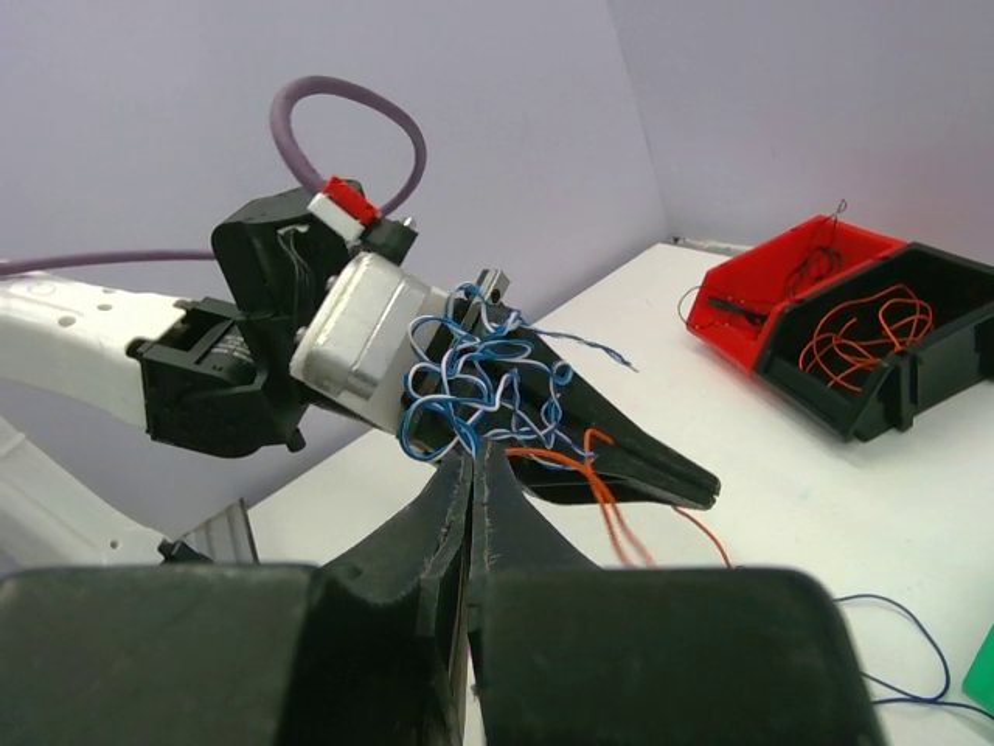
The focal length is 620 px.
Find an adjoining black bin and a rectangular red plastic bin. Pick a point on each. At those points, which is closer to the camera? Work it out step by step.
Adjoining black bin: at (951, 358), depth ~ 46.4 cm
Rectangular red plastic bin: at (743, 294), depth ~ 65.4 cm
Depths: 46.4 < 65.4
Closer: adjoining black bin
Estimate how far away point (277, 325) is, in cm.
29.0
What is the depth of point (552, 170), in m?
0.840
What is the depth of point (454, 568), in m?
0.078
